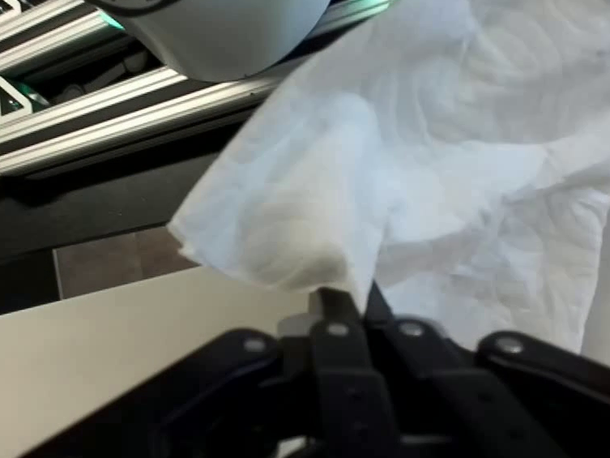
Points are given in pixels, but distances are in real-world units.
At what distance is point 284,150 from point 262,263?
1.39 inches

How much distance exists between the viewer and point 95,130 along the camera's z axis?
379 mm

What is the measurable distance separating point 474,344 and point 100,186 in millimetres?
280

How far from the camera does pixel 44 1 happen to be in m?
0.411

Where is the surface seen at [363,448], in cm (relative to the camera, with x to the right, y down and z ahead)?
(0.8, 3.1, 8.6)

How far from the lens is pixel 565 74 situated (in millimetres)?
207

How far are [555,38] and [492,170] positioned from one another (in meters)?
0.045

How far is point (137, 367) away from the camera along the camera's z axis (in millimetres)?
361

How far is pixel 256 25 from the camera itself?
303mm

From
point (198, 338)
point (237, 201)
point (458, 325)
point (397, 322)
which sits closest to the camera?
point (397, 322)

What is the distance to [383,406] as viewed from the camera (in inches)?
3.81

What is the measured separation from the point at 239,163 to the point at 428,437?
102mm

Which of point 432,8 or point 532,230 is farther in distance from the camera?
point 532,230

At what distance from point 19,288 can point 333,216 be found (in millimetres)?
1485

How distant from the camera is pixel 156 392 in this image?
4.01 inches

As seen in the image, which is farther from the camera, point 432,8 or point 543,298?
point 543,298

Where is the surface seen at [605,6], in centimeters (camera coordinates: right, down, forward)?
(9.3, -7.0, 20.2)

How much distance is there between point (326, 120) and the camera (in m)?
0.186

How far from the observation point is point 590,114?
21.4 cm

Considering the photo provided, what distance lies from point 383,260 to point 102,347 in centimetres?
24.3

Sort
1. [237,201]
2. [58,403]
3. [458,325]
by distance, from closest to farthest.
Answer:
[237,201] → [458,325] → [58,403]

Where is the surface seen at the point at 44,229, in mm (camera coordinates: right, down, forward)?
(-188, 0, 411)

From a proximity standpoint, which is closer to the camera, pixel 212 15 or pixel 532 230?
pixel 532 230
